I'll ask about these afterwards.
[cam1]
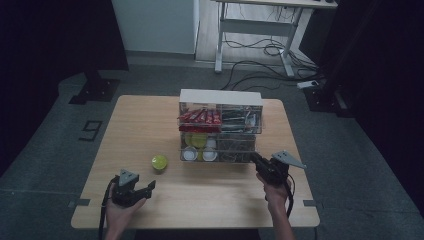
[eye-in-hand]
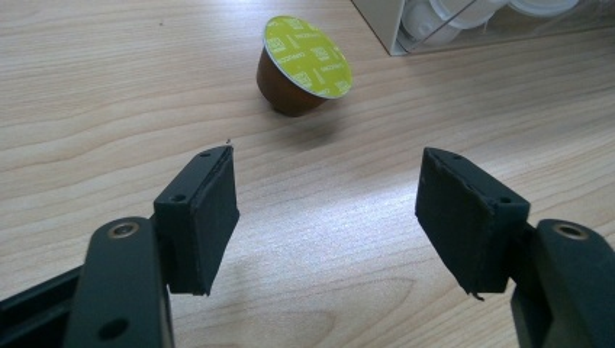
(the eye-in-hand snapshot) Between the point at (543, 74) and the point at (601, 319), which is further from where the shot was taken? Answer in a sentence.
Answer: In terms of distance to the camera, between the point at (601, 319) and the point at (543, 74) the larger belongs to the point at (543, 74).
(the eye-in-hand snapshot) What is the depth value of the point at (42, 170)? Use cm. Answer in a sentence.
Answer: Measured from the camera, the point at (42, 170) is 15.0 cm away.
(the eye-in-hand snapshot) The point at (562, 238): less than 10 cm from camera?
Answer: Yes
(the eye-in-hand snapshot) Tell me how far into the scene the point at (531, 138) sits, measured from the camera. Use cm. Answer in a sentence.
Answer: From the lens, the point at (531, 138) is about 19.8 cm away.
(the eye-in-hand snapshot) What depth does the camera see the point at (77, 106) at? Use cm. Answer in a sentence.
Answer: The point at (77, 106) has a depth from the camera of 17.1 cm.
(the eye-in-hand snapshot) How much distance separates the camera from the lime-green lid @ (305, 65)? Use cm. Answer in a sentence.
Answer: The z-distance from the camera to the lime-green lid @ (305, 65) is 15.4 cm.
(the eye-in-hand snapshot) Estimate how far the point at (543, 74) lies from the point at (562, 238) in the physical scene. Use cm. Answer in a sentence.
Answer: The segment joining the point at (562, 238) and the point at (543, 74) has a length of 23.0 cm.
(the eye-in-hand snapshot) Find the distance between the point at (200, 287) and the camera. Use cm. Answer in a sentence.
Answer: The estimated depth of the point at (200, 287) from the camera is 7.7 cm.
